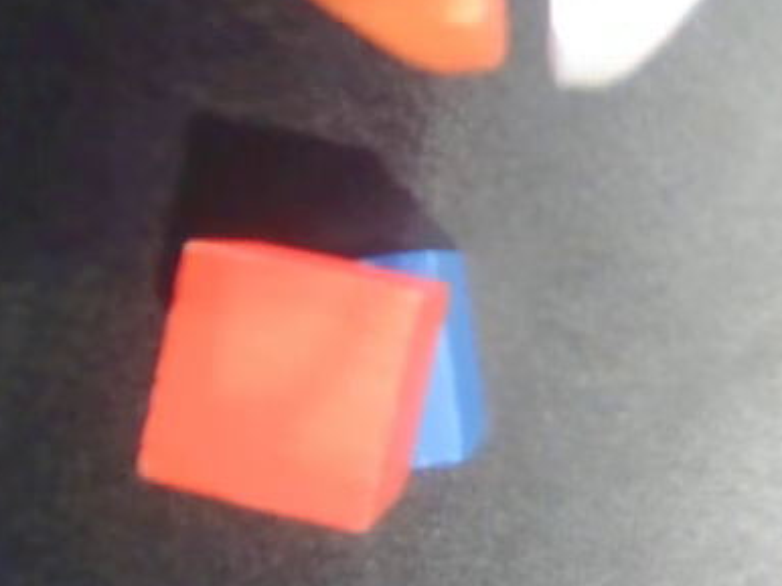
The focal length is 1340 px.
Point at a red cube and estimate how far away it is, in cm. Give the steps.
Location: (284, 380)
Opposite edges: (263, 511), (319, 254)
Size in pixels = √((319 − 263)² + (511 − 254)²) = 263 px
Actual size ≈ 3.4 cm
Distance from the camera = focal length × actual size / size in pixels = 1340 × 3.4 / 263 = 17.3 cm
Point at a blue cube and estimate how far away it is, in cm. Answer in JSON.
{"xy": [448, 363], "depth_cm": 20.0}
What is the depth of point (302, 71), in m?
0.235
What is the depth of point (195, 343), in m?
0.170
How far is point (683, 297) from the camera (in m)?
0.224
